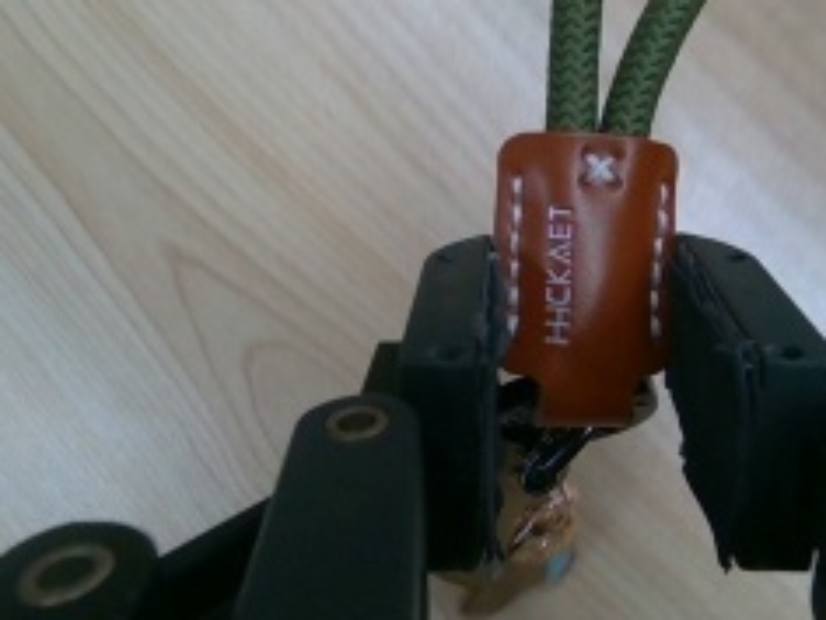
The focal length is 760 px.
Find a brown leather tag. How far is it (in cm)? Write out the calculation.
Position in the image: (586, 183)
Opposite edges: (584, 134), (584, 425)
Size in pixels = 425 - 134 = 291 px
Physical size ≈ 3.3 cm
Distance from the camera = focal length × physical size / size in pixels = 760 × 3.3 / 291 = 8.6 cm
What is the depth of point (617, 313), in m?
0.086
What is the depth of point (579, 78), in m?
0.087
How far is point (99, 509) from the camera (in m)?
0.171
